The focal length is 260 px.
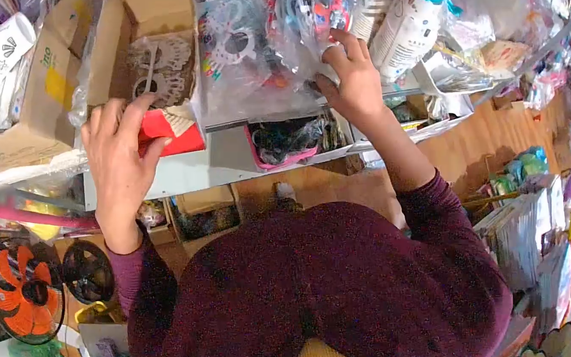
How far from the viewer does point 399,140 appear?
0.34 meters

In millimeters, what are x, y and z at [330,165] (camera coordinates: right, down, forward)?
(246, -66, 1401)

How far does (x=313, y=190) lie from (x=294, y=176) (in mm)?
149

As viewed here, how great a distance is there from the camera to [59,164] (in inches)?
11.95

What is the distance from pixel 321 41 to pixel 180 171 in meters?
0.68

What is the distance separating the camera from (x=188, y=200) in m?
0.99

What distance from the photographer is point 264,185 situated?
1.42 m

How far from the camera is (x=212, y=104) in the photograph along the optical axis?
0.38 meters

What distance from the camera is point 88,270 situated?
3.434 feet

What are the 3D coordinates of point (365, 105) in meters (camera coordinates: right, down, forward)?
(0.104, -0.090, 0.316)

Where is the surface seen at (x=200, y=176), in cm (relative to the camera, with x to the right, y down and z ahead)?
(-28.3, -0.3, 85.1)

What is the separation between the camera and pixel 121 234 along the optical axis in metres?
0.25

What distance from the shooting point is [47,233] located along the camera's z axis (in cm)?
62.6

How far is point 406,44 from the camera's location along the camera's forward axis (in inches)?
12.75
